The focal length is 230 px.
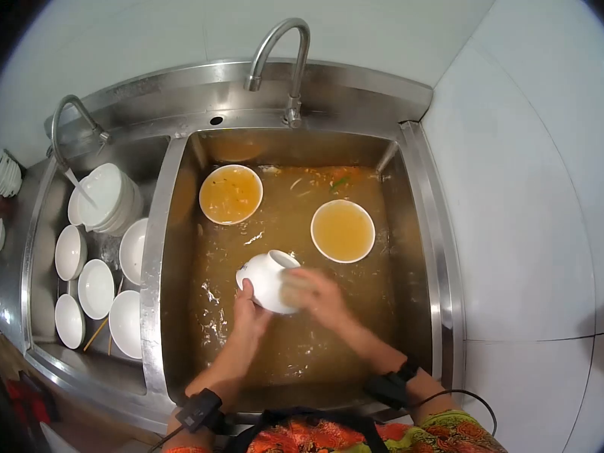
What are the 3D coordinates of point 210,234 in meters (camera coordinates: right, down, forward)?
(-0.231, 0.018, 0.551)

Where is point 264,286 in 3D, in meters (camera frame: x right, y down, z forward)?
(-0.079, 0.124, 0.467)

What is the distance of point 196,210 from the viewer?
558 mm

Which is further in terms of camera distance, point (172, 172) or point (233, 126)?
point (233, 126)

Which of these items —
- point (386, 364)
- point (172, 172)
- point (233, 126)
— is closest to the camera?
point (386, 364)

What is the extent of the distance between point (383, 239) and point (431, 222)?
6.17 inches

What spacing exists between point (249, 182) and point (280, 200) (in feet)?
0.313

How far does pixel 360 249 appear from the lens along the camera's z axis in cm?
55.9

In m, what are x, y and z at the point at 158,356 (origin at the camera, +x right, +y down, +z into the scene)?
(-0.259, 0.224, 0.304)

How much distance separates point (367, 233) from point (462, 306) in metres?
0.293

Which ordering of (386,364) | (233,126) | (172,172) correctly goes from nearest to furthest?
(386,364), (172,172), (233,126)

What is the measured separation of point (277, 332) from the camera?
49.4cm

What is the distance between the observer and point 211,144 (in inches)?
20.83

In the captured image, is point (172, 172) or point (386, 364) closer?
point (386, 364)

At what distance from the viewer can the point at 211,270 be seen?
0.518m

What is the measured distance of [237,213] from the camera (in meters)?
0.572

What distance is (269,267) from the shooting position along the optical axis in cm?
48.8

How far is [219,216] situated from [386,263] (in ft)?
1.437

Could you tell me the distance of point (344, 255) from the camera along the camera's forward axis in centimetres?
55.4

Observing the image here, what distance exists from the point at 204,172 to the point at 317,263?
0.389 meters

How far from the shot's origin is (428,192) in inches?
18.15

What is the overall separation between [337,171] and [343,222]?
0.527ft
